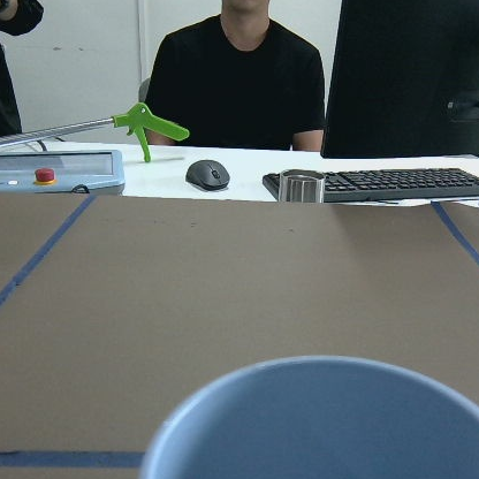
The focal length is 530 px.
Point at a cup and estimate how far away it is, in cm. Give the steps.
Position in the image: (301, 185)
Opposite edges: (278, 184), (323, 187)
Size in pixels = sqrt((323 - 278)^2 + (187 - 184)^2) = 45 px
Physical size: about 5.6 cm
Depth = focal length * physical size / size in pixels = 530 * 5.6 / 45 = 66.0 cm
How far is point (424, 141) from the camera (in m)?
0.72
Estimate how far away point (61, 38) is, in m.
2.27
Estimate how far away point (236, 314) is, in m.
0.39
